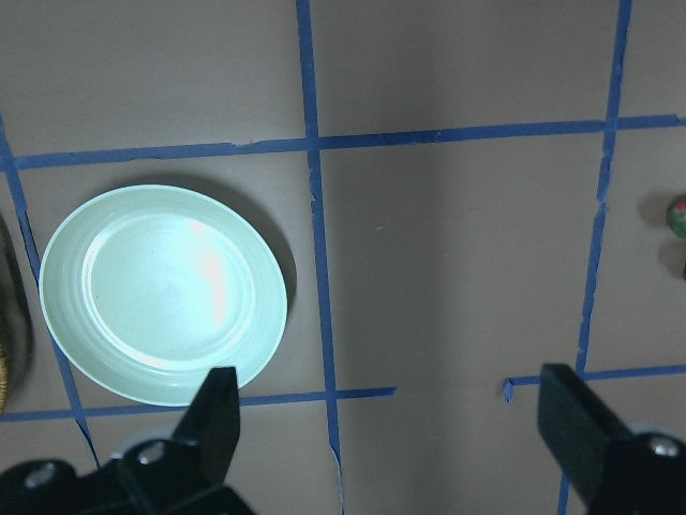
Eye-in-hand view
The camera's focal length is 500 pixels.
What is the current distance between the fingertips and the plate @ column 163, row 290? (in millimeters) Use a full sentence. -> Distance from the claw tips to the plate @ column 163, row 290 is estimated at 314 mm.
